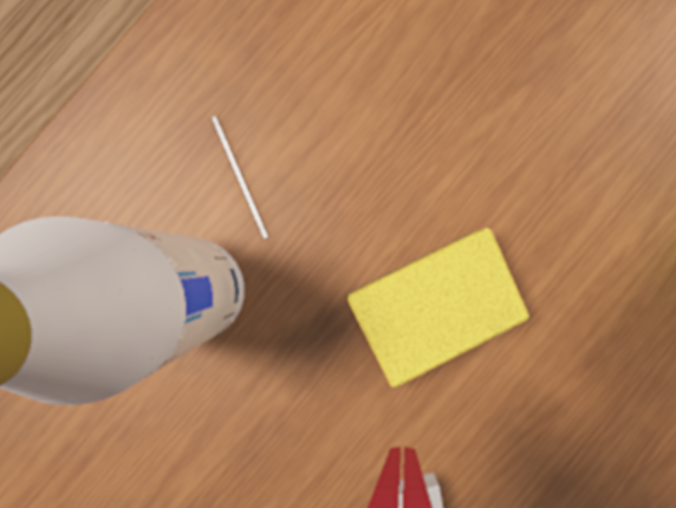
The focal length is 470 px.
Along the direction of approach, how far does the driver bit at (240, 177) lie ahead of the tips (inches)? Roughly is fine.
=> 6 in.
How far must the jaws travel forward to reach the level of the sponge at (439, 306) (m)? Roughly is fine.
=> 0.13 m.
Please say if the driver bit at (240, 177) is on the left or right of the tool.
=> Left.
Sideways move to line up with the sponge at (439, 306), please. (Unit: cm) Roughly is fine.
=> Right: 2 cm.
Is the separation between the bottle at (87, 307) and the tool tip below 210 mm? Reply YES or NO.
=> YES.
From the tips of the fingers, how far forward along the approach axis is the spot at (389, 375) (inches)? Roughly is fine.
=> 4 in.
